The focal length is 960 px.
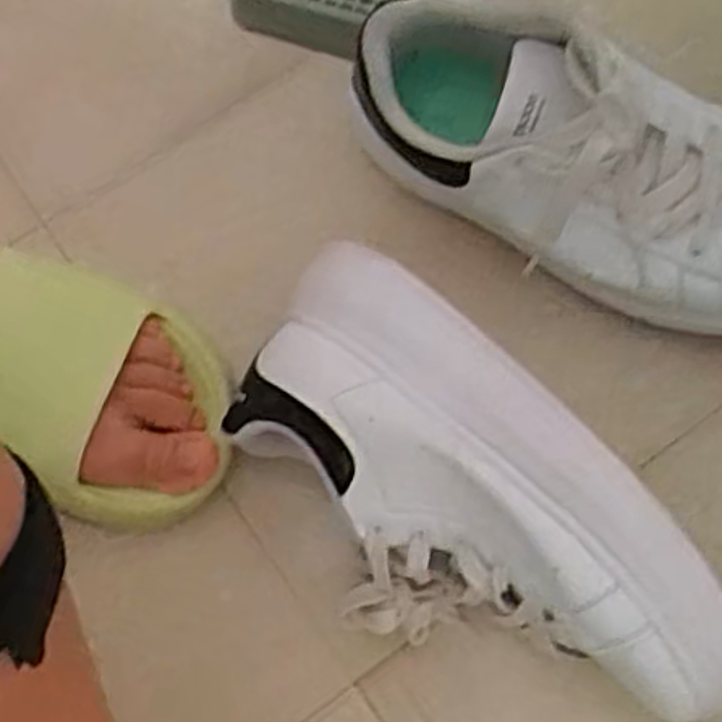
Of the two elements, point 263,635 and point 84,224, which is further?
point 84,224

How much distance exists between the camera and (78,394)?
48.1 centimetres

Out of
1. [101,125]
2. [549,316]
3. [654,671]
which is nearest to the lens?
[654,671]

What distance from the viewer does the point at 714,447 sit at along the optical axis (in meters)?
0.48

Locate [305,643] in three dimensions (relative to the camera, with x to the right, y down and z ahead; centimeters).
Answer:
(-2.7, 13.5, 45.4)

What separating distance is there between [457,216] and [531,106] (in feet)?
0.24

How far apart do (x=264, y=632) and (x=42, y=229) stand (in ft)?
0.83

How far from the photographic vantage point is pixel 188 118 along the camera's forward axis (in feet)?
1.84

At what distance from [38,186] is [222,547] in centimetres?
23.5

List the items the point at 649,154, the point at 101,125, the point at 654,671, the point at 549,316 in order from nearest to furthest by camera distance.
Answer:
the point at 654,671
the point at 649,154
the point at 549,316
the point at 101,125

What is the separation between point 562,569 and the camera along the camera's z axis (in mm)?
374

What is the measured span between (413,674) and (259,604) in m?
0.08

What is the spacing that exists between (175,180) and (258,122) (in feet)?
0.19

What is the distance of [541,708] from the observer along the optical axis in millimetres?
435

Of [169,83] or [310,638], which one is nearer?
[310,638]

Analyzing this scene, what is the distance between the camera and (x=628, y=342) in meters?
0.49

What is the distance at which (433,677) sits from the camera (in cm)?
44.5

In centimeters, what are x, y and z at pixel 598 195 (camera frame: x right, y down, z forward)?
(11.0, -7.7, 44.1)

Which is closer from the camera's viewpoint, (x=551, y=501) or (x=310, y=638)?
(x=551, y=501)

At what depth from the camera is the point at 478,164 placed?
17.18 inches

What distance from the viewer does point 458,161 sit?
17.47 inches

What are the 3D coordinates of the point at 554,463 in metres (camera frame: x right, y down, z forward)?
(0.077, 0.041, 0.377)

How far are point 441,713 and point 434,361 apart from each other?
0.17 m
